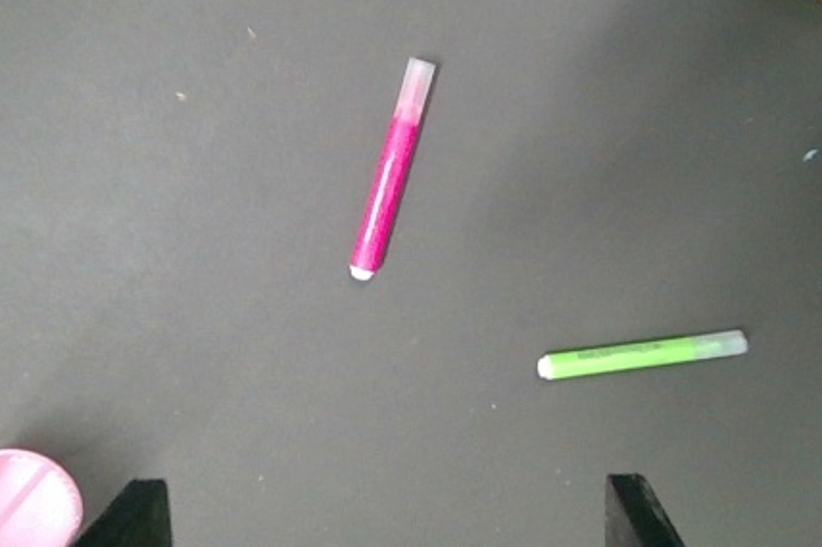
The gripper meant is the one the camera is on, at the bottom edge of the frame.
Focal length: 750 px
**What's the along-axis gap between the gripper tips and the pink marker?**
around 28.1cm

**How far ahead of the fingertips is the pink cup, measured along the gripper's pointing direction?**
around 24.3cm

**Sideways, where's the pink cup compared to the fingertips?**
left by 23.4cm

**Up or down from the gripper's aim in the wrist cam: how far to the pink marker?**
up by 10.5cm

